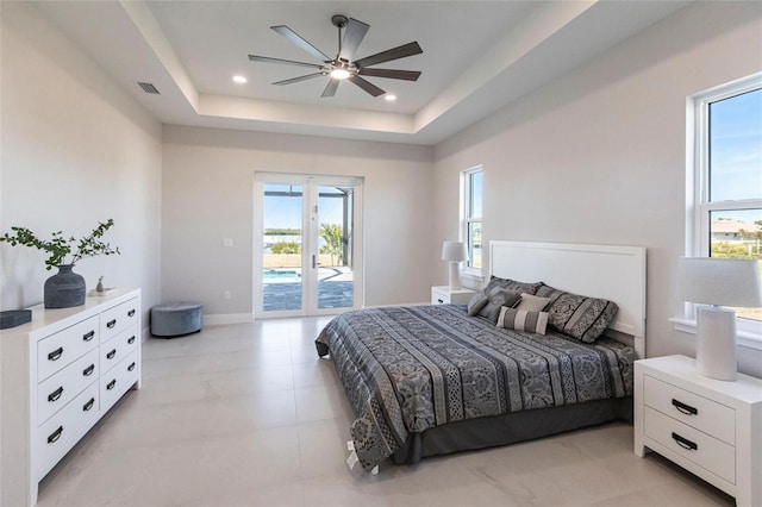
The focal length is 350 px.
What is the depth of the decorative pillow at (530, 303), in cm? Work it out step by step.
Opposite edges: (519, 300), (547, 305)
Real size ~ 24.9 cm
Apparent size = sqrt((547 - 519)**2 + (305 - 300)**2) = 28 px
Depth = focal length * real size / apparent size = 350 * 24.9 / 28 = 311.2 cm
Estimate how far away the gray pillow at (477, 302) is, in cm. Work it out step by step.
Opposite edges: (486, 293), (467, 314)
Real size ~ 27.8 cm
Apparent size = sqrt((486 - 467)**2 + (314 - 293)**2) = 28 px
Depth = focal length * real size / apparent size = 350 * 27.8 / 28 = 347.5 cm
